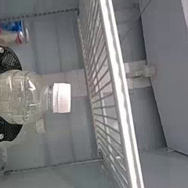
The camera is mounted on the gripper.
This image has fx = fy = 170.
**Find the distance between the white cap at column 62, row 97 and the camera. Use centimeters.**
approx. 15.9 cm

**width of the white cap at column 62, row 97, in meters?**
approx. 0.017 m

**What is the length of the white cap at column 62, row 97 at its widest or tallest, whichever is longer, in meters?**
approx. 0.028 m

